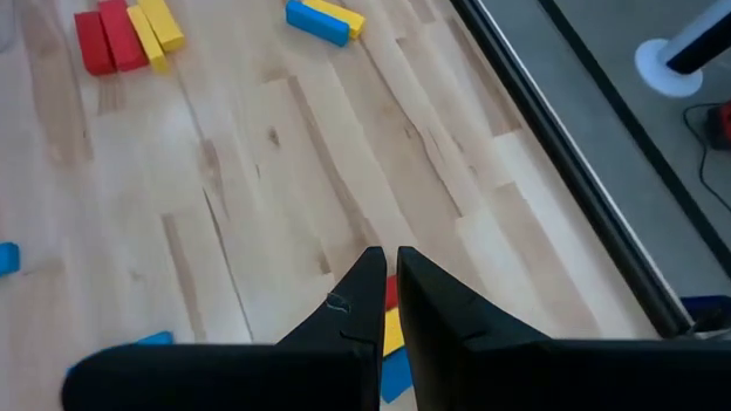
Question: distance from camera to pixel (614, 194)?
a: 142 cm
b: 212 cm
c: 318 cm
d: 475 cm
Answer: a

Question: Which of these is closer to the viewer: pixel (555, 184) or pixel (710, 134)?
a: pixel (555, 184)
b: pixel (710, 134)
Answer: a

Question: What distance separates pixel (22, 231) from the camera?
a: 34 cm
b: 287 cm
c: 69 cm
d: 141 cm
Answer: a

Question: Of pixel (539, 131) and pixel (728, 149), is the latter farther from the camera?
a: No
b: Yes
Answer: b

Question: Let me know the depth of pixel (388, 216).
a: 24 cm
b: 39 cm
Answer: b

